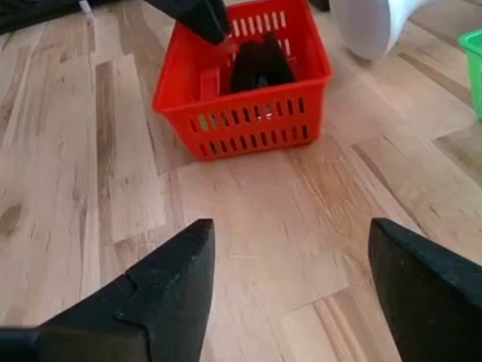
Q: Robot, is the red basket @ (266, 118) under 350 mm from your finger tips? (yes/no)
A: Yes.
